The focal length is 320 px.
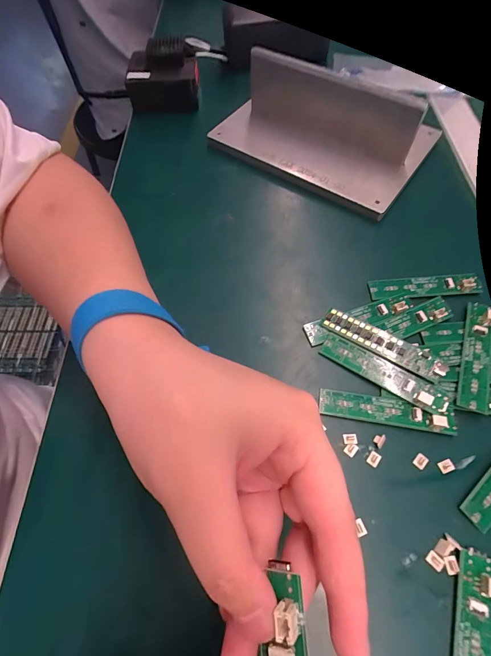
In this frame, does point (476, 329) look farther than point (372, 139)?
No

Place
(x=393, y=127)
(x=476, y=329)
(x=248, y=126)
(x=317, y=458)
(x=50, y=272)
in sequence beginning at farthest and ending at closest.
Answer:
(x=248, y=126), (x=393, y=127), (x=476, y=329), (x=50, y=272), (x=317, y=458)

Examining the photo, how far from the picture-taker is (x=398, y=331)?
230 millimetres

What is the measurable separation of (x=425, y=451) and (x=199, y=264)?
213 millimetres

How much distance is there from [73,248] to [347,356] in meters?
0.192

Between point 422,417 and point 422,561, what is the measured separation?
7.6 centimetres

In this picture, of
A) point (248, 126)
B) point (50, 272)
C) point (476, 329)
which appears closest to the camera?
point (50, 272)

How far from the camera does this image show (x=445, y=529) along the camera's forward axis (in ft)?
0.580

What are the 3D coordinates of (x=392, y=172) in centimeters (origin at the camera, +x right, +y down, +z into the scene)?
(13.5, -14.2, 29.2)

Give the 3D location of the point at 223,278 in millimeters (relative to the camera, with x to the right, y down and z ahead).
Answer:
(-19, -43, 273)

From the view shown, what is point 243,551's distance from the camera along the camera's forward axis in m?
0.103

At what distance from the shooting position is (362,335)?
0.731 feet

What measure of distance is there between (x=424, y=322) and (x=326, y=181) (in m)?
0.158

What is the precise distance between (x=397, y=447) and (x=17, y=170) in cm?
29.5

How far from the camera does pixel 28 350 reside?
0.616m

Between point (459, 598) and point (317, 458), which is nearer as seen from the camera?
point (317, 458)

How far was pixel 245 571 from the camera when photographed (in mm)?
101

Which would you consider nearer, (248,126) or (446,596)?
(446,596)

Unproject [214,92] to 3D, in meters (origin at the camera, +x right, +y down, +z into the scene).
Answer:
(-0.040, -0.306, 0.414)

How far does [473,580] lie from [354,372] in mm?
120

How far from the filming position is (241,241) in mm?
289

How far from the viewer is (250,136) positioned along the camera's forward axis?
325mm

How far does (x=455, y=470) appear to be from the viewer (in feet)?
0.622
